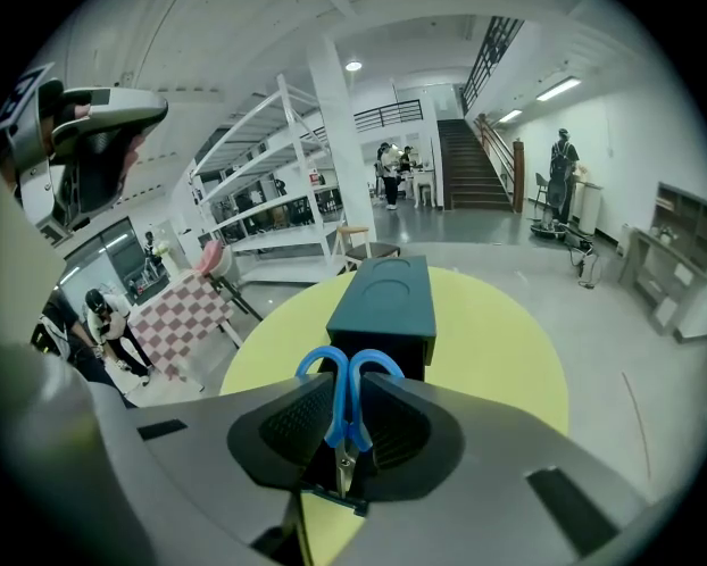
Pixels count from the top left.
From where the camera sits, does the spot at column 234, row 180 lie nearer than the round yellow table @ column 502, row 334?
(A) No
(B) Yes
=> (A) No
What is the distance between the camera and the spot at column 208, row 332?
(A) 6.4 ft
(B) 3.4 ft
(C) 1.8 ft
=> (B) 3.4 ft
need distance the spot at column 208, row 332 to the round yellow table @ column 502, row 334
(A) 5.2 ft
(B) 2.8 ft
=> (A) 5.2 ft
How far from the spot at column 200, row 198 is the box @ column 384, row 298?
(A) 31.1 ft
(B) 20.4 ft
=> (B) 20.4 ft
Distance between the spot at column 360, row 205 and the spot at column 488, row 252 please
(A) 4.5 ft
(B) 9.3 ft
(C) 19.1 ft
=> (A) 4.5 ft
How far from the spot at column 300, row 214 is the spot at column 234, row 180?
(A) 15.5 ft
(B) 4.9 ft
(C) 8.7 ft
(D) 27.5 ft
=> (B) 4.9 ft
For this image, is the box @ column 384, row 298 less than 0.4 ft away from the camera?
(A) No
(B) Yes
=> (A) No
